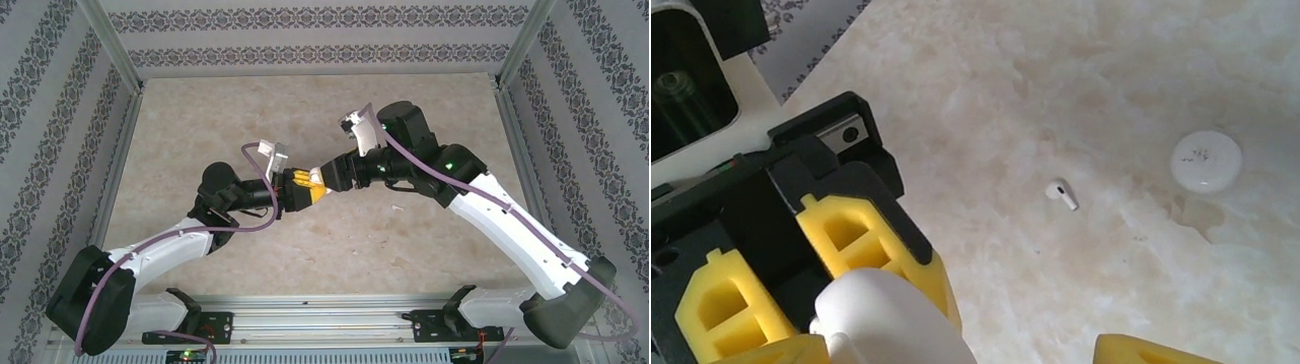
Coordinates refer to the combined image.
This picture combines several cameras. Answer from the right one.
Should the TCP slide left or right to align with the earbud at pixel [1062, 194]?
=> right
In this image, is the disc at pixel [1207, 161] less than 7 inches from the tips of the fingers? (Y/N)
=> N
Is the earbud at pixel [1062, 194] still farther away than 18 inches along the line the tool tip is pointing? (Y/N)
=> N
